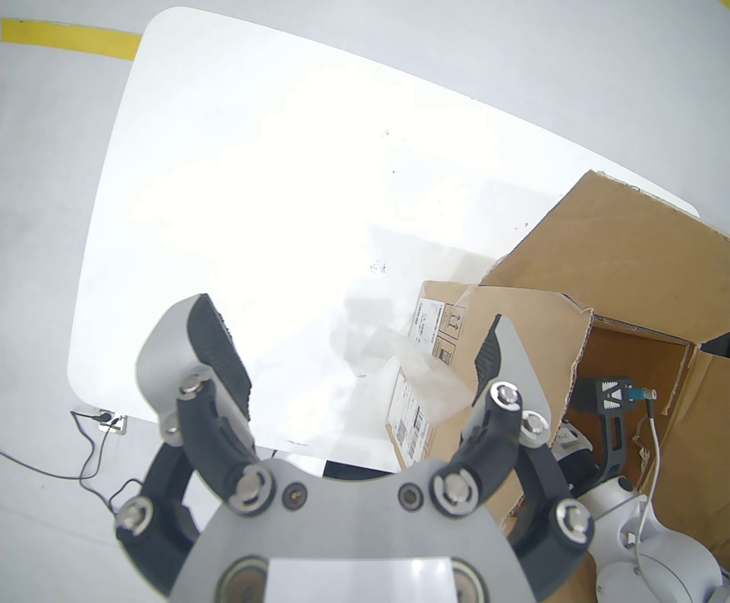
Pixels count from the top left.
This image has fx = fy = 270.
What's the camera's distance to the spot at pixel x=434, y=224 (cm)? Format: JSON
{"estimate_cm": 40.5}
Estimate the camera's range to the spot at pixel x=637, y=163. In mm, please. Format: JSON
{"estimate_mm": 1095}
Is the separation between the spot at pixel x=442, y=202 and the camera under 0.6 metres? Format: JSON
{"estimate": true}
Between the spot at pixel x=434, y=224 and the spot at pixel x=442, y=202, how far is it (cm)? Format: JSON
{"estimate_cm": 3.4}
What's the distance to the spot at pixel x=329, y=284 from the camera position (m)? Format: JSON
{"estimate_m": 0.400}
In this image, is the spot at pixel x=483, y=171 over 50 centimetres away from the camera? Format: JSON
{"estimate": false}
